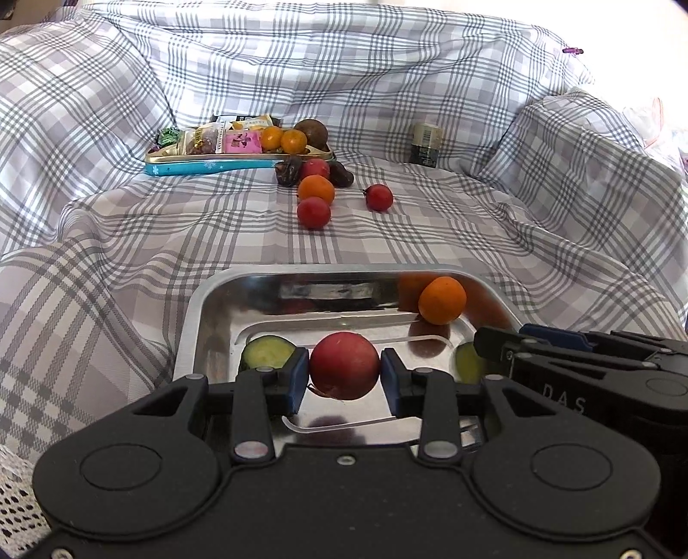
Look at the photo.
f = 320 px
The estimated depth of the steel tray seen at column 202, row 310 from the camera is 19.8 centimeters.
In the comparison between the cucumber slice seen at column 267, row 353 and the blue tin seen at column 207, row 166, the closer to the camera is the cucumber slice.
The range from the camera to the red round fruit seen at column 344, row 363 is 13.8 centimeters.
From the viewpoint of this photo, pixel column 510, row 59 is 49.2 centimeters away.
Relative to the camera, the orange fruit seen at column 316, row 189 sits at a depth of 35.7 centimeters.
The z-distance from the camera to the small jar seen at column 426, row 144 is 57.8 centimeters.
The steel tray seen at column 202, row 310 and the orange fruit seen at column 316, row 189 are 21.1 centimeters apart.
